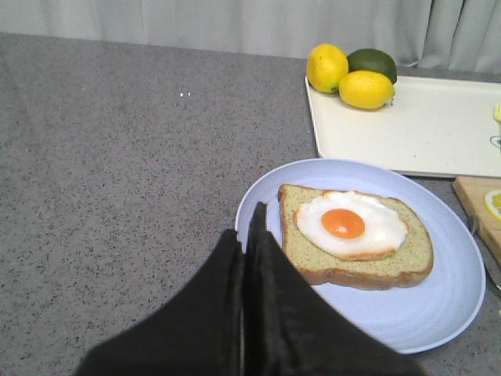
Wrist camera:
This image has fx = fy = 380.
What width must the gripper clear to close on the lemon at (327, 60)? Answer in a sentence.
The breadth of the lemon at (327, 60) is about 67mm.
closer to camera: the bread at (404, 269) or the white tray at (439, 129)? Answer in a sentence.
Of the bread at (404, 269) and the white tray at (439, 129), nearest the camera position is the bread.
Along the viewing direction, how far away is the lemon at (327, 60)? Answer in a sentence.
The distance from the camera to the lemon at (327, 60) is 596mm.
